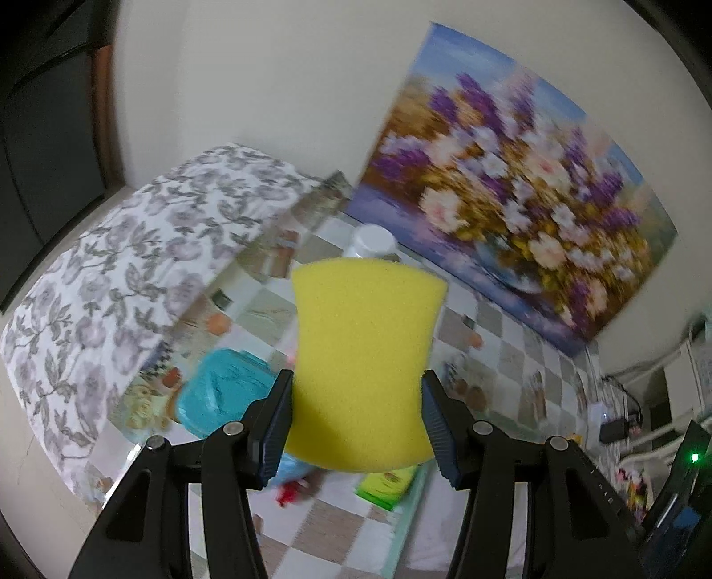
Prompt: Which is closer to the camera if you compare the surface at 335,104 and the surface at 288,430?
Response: the surface at 288,430

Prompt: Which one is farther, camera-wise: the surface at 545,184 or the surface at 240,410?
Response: the surface at 545,184

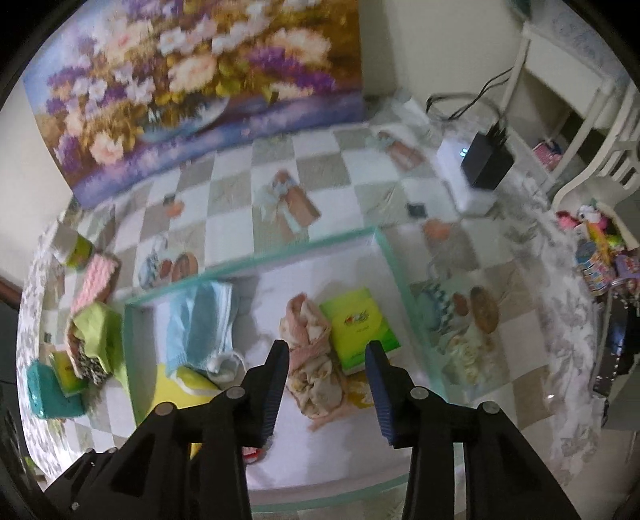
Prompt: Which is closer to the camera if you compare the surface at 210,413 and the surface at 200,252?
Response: the surface at 210,413

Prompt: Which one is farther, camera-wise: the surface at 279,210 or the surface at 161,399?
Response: the surface at 279,210

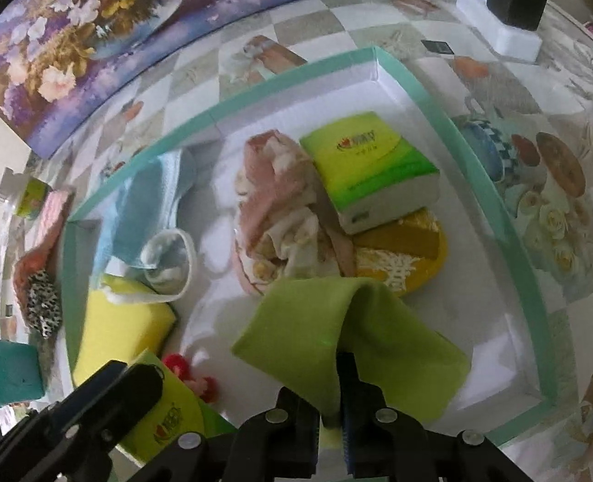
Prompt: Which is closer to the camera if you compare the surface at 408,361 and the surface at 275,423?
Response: the surface at 275,423

